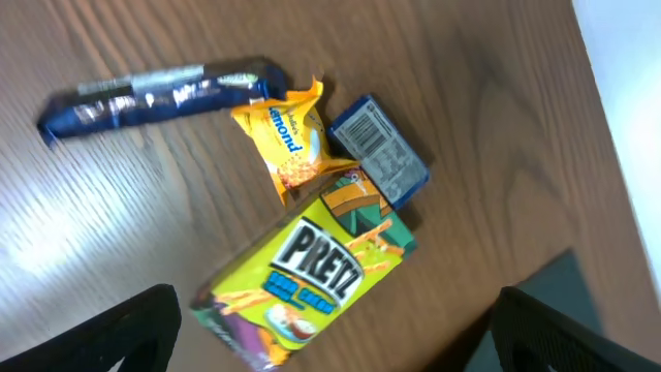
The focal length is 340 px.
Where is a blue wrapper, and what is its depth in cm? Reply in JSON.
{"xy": [159, 96], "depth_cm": 20.0}
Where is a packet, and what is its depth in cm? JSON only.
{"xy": [341, 241], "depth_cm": 23.5}
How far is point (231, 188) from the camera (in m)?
0.240
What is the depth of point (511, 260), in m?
0.303
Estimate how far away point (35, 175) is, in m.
0.213
